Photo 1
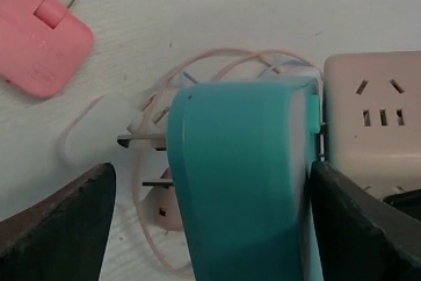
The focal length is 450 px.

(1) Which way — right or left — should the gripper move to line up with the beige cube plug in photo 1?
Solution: Right.
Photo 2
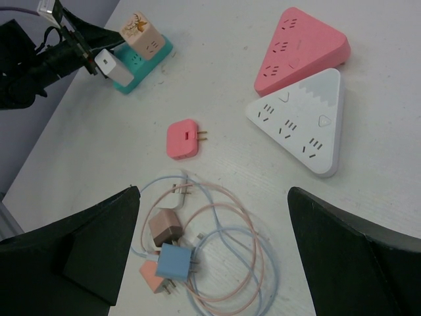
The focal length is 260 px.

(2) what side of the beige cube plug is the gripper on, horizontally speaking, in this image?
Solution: Right.
